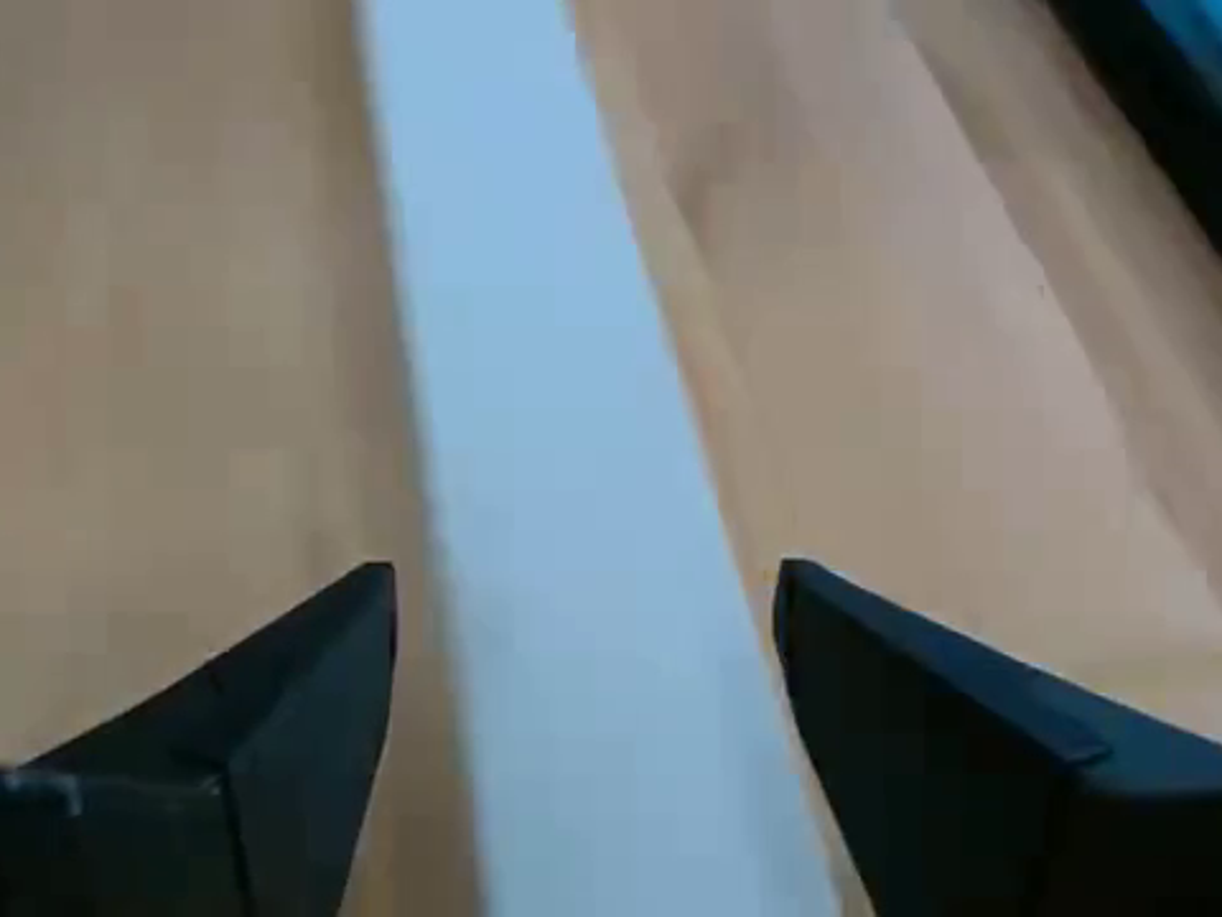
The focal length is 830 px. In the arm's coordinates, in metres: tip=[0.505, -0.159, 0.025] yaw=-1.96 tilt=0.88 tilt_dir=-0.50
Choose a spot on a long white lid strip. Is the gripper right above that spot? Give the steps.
Long white lid strip: at (642, 811)
Where the gripper would land: (549, 671)
Gap right in the image: about 0.014 m
Gap up in the image: about -0.022 m
Image right, in the arm's axes = (cos(yaw), sin(yaw)) = (cos(-1.96), sin(-1.96)) = (-0.379, -0.925)
Image up, in the arm's axes = (-sin(yaw), cos(yaw)) = (0.925, -0.379)
Move = gap right * image right + gap up * image up = 0.014 * (-0.379, -0.925) + (-0.022) * (0.925, -0.379) = (-0.026, -0.005) m
New position = tip + move = (0.505, -0.159) + (-0.026, -0.005) = (0.479, -0.164) m
Distance to move = sqrt((-0.026)^2 + (-0.005)^2) = 0.026 m
Lined up (within 0.02 m)? 0.026 >= 0.02, so no
